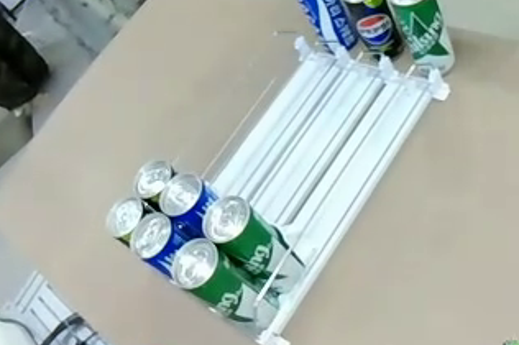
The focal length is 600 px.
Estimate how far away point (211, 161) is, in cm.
81.8
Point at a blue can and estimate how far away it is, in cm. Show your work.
Pixel: (186, 197)
Endpoints: (176, 220), (204, 184)
Apparent size = √((204 − 176)² + (220 − 184)²) = 46 px
Real size ≈ 4.7 cm
Distance = focal length × real size ÷ apparent size = 600 × 4.7 ÷ 46 = 61.3 cm
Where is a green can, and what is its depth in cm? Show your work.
Pixel: (234, 225)
Endpoints: (235, 263), (271, 225)
Apparent size = √((271 − 235)² + (263 − 225)²) = 52 px
Real size ≈ 5.3 cm
Distance = focal length × real size ÷ apparent size = 600 × 5.3 ÷ 52 = 61.2 cm
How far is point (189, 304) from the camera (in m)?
0.704
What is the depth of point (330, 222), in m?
0.685
